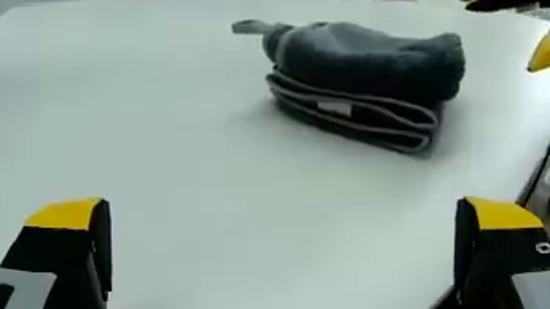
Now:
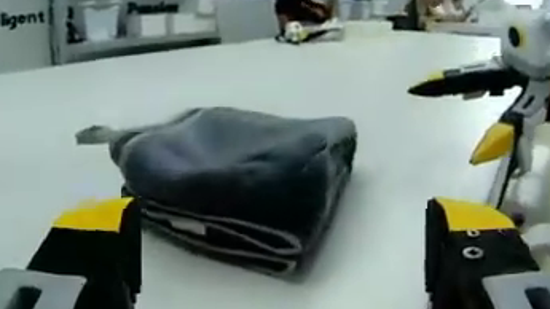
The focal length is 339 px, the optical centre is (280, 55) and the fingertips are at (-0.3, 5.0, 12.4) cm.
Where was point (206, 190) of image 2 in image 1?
[363, 71]
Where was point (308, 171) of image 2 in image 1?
[450, 58]
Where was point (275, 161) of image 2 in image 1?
[422, 51]
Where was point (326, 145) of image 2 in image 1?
[462, 43]
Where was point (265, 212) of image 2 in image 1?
[412, 91]
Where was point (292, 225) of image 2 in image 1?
[431, 104]
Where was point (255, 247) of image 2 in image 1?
[397, 123]
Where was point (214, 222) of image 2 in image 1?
[362, 100]
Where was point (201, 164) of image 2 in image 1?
[361, 50]
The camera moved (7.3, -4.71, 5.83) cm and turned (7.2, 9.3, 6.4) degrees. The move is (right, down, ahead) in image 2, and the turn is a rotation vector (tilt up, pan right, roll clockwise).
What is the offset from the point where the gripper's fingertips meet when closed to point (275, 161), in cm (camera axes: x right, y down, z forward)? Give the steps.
Same point in image 1: (422, 51)
Lens distortion: too large to triangulate
Depth by eye ≈ 20.3 cm
Right of the camera ≈ -0.3 cm
Down from the camera ≈ 6.6 cm
From the fingertips = (right, down, depth) - fingertips = (-0.3, 6.6, 20.3) - (-0.3, 5.0, 12.4) = (0.0, 1.6, 7.9) cm
Between the fingers? no
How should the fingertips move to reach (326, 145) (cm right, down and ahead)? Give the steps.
Same point in image 1: (462, 43)
Lens distortion: too large to triangulate
Depth by eye ≈ 20.4 cm
Right of the camera ≈ 2.9 cm
Down from the camera ≈ 5.6 cm
From the fingertips = (right, down, depth) - fingertips = (2.9, 5.6, 20.4) - (-0.3, 5.0, 12.4) = (3.2, 0.6, 8.0) cm
Between the fingers? no
